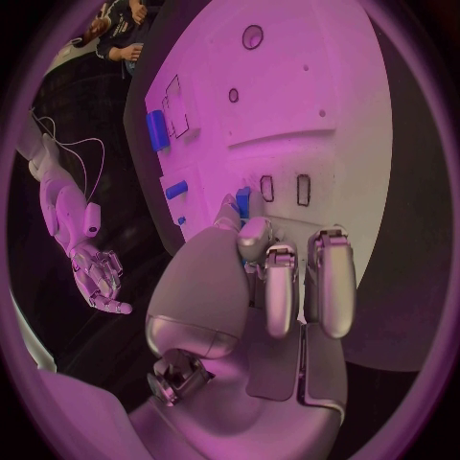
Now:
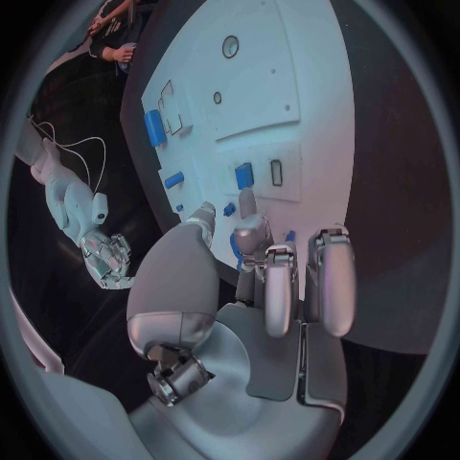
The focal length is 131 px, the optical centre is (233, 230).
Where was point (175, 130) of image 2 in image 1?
[180, 133]
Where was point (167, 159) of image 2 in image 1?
[169, 166]
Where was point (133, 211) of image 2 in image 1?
[134, 217]
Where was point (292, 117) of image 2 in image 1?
[327, 125]
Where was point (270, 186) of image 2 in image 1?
[294, 205]
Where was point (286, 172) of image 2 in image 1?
[315, 190]
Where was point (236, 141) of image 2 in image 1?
[253, 149]
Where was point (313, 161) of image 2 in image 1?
[347, 180]
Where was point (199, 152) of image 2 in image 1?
[207, 160]
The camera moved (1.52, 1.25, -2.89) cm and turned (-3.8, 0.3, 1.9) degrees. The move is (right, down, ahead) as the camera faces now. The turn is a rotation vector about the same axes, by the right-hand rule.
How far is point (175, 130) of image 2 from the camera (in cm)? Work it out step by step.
In image 1: (180, 133)
Lens distortion: too large to triangulate
Depth ≈ 17.9 cm
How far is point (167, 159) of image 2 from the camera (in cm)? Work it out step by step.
In image 1: (169, 166)
Lens distortion: too large to triangulate
Depth ≈ 27.5 cm
